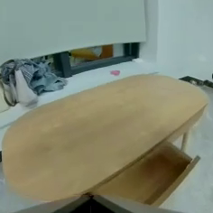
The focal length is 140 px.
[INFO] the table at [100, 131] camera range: 42.0 centimetres
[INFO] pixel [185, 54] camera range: 174.9 centimetres
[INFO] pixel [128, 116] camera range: 49.0 centimetres
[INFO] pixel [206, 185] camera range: 63.3 centimetres
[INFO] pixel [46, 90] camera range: 90.8 centimetres
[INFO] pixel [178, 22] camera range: 141.7 centimetres
